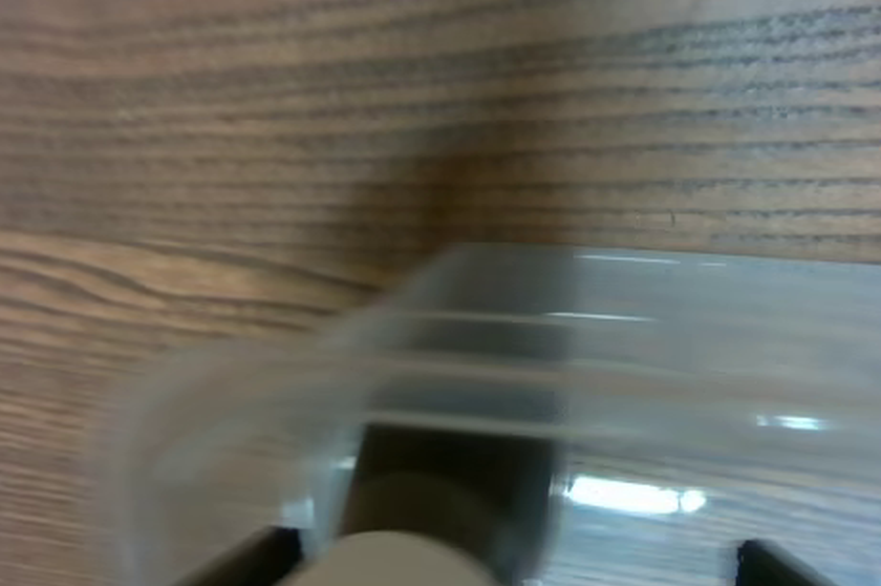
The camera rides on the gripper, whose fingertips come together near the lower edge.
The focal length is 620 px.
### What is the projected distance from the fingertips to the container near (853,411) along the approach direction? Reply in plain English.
In the pointing direction, the distance still to close between the jaws and the container near (853,411) is 6.5 cm.

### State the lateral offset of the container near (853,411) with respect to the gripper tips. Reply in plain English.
Seen from the wrist camera, the container near (853,411) is offset from the fingertips by 8.8 cm right.

